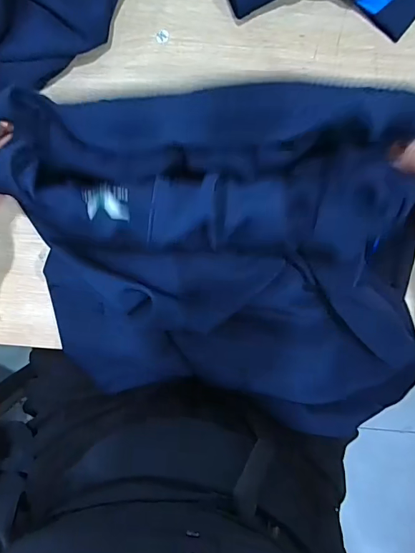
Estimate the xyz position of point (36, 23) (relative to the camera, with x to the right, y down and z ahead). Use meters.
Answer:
(-0.153, -0.223, 0.359)

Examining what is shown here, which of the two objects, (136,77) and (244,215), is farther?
(136,77)

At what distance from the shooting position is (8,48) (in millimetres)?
354

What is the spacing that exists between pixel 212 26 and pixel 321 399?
0.36 metres

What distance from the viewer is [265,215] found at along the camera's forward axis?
0.32 meters

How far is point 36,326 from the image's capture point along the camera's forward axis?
1.255 feet

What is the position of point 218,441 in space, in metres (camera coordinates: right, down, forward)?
(0.009, 0.147, 0.354)

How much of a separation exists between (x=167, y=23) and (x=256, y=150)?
0.562ft

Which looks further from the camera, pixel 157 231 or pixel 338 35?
pixel 338 35

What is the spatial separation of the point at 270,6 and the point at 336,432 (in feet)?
1.42

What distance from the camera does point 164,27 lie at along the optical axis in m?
0.39

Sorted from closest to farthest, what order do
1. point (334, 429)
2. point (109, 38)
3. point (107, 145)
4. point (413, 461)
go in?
point (107, 145) → point (109, 38) → point (334, 429) → point (413, 461)

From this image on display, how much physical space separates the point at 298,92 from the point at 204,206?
0.324 ft

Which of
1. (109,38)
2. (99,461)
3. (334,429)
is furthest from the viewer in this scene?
(334,429)

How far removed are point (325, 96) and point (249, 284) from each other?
0.16m

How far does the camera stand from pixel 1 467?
394mm

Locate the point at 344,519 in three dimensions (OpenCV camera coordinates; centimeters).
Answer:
(20.7, 37.4, 63.1)

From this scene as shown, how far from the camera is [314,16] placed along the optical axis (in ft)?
1.34

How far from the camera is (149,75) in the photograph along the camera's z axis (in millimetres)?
395

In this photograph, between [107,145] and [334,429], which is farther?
[334,429]

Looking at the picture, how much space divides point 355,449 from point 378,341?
0.36 m

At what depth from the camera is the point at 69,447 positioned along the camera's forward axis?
15.04 inches

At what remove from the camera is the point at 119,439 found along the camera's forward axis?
0.35 metres
